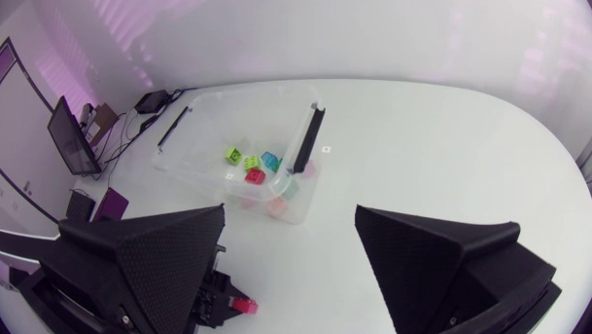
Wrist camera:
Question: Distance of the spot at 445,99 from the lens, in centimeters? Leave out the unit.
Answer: 44.7

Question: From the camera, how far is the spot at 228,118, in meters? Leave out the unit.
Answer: 0.442

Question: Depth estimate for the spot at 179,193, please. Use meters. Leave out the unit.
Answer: 0.530

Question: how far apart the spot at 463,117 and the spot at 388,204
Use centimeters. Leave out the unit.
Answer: 29.6

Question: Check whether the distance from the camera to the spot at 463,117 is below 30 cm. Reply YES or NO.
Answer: NO.

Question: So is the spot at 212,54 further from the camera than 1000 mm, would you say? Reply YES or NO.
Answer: NO.

